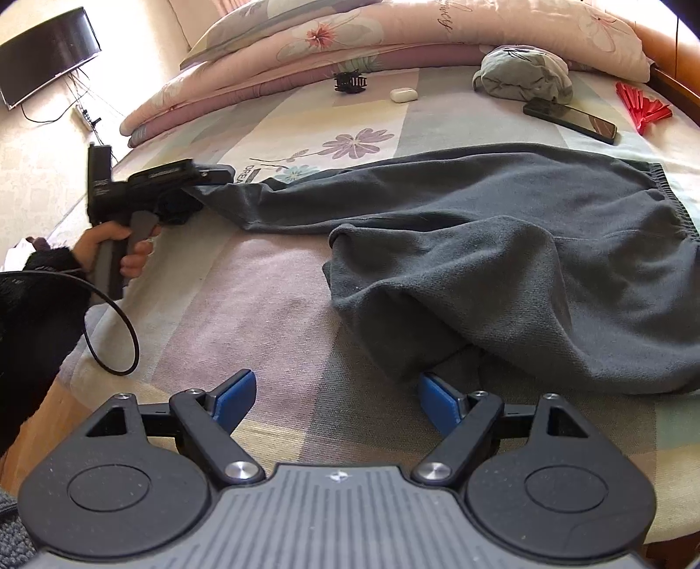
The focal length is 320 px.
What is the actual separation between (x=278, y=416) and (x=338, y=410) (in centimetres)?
4.4

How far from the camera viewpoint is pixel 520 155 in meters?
0.303

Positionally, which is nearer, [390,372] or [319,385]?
[390,372]

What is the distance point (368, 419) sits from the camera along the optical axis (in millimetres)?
197

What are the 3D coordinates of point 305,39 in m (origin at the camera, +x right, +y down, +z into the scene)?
(-0.089, -0.694, 0.658)

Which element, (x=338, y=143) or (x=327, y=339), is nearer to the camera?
(x=327, y=339)

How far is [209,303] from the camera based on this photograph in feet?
1.011

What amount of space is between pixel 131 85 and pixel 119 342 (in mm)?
2153

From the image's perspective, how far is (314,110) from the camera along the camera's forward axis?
1.970 feet

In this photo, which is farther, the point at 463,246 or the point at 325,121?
the point at 325,121

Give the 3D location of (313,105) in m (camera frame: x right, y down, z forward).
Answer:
(-0.055, -0.434, 0.630)

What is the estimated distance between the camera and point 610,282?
0.186m

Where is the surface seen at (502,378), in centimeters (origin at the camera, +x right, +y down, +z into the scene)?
(10.1, 4.8, 18.1)

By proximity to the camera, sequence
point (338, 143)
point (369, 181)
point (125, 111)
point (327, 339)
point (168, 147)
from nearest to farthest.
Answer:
point (327, 339), point (369, 181), point (338, 143), point (168, 147), point (125, 111)

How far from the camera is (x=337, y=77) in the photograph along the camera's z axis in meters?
0.618

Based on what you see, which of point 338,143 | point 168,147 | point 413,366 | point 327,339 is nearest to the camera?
point 413,366

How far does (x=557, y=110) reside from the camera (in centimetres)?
37.3

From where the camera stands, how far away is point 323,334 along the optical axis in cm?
24.8

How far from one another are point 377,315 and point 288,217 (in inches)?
8.12

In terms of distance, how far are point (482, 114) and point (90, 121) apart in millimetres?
1996

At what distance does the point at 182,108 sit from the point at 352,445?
1248 millimetres

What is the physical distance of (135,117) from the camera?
101.2cm

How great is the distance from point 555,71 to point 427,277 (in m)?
0.562
